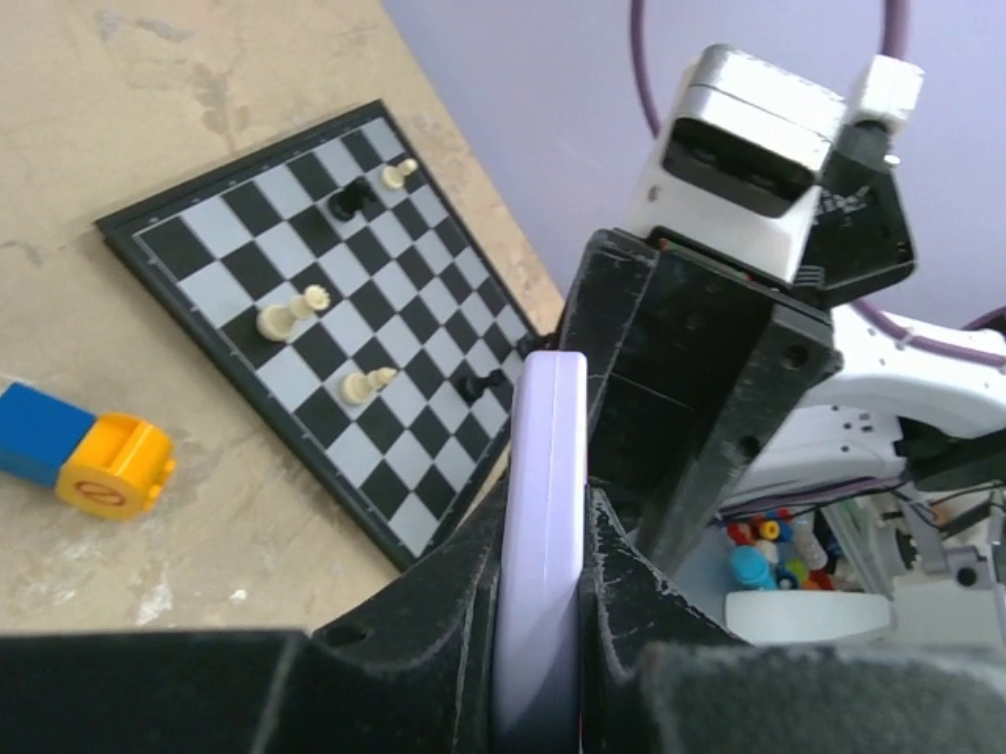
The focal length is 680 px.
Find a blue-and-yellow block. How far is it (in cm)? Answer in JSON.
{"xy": [96, 456], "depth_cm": 32.5}
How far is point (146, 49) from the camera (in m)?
0.473
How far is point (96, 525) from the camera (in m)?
0.360
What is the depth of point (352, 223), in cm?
55.6
